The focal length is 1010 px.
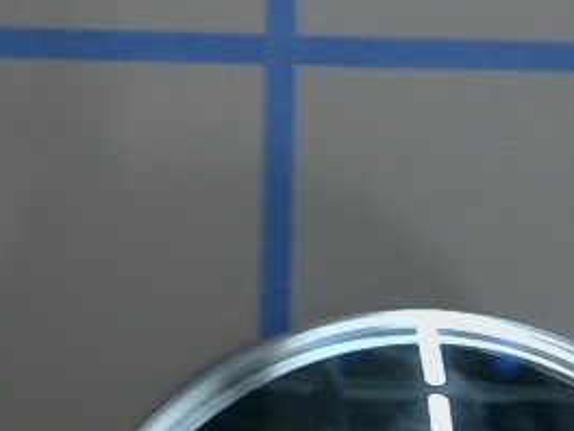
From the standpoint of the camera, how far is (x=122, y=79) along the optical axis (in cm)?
31.9

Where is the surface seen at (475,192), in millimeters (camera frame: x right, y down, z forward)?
(61, -8, 336)

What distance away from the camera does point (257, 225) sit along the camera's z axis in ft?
1.065

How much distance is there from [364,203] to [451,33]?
6.3cm

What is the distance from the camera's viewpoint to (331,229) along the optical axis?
0.328 meters

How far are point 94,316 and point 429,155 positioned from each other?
120 mm

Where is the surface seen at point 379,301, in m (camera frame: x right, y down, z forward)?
(0.029, 0.027, 0.329)

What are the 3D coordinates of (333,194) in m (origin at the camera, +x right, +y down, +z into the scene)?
(0.015, -0.007, 0.329)

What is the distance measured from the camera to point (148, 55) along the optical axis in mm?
321

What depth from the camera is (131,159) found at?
31.9cm

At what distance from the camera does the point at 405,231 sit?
332 mm

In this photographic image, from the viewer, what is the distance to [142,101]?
320mm

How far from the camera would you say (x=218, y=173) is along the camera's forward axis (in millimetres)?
323

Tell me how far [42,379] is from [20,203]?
56 millimetres

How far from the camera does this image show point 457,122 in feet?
1.102

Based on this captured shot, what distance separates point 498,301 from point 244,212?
0.087m

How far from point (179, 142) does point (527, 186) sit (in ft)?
0.376

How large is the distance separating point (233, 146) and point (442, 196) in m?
0.070
